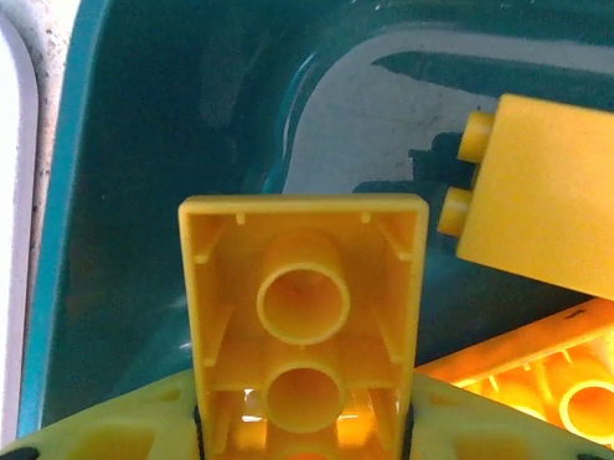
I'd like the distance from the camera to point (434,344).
Depth: 12.8 cm.
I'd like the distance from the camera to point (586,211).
Depth: 8.5 cm.
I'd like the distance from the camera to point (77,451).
Depth: 6.6 cm.
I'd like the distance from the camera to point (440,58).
Depth: 11.8 cm.
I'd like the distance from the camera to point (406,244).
Depth: 6.7 cm.
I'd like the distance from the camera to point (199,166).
Depth: 10.9 cm.
